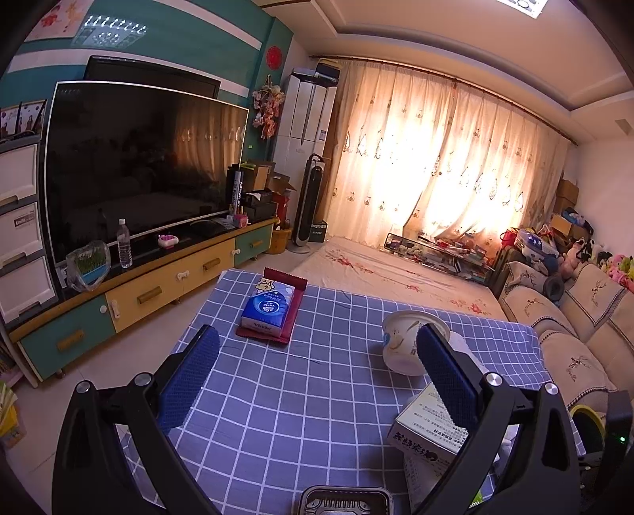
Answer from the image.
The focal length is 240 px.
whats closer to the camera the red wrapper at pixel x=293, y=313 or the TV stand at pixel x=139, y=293 Going with the red wrapper.
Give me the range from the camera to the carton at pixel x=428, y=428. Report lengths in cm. 13.4 cm, roughly.
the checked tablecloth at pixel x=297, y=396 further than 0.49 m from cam no
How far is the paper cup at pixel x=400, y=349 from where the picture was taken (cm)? Maybe 25.6 cm.
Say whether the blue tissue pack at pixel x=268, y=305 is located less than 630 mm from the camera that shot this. yes
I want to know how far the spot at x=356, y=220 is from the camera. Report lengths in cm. 280.0 cm or so.
